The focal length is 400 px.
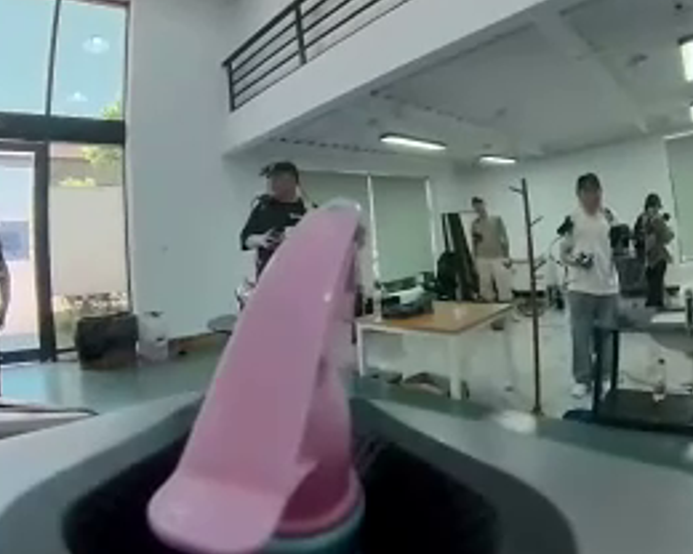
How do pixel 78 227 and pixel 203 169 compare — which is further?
pixel 203 169

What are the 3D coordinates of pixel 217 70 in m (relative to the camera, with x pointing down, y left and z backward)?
(-2.475, 1.543, -4.276)

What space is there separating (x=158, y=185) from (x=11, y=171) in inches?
60.93

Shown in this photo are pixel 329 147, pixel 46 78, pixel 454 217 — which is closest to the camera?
pixel 46 78

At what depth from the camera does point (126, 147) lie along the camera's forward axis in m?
3.738

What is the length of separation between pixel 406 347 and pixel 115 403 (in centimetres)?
317.8

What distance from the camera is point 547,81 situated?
130.92 inches

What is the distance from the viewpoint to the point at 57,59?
10.634 ft

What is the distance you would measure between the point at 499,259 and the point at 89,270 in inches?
201.95

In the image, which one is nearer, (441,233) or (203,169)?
(203,169)

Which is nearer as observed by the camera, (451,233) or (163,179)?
(163,179)

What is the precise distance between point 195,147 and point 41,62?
1983mm

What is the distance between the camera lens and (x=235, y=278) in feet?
15.157

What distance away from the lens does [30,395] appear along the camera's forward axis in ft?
8.442

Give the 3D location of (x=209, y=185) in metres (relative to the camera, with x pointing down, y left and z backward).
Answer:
(-1.027, 1.564, -4.333)

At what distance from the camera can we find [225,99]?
4.372 metres

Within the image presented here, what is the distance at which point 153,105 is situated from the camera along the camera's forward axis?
151.04 inches

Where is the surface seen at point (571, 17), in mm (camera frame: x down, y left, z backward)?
(-1684, -1594, -2242)

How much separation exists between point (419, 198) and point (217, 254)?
3785 mm

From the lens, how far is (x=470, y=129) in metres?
4.766

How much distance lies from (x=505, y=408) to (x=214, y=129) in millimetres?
4045

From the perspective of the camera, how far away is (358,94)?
9.508 ft

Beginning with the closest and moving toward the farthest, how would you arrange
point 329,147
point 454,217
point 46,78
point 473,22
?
point 473,22 < point 46,78 < point 329,147 < point 454,217
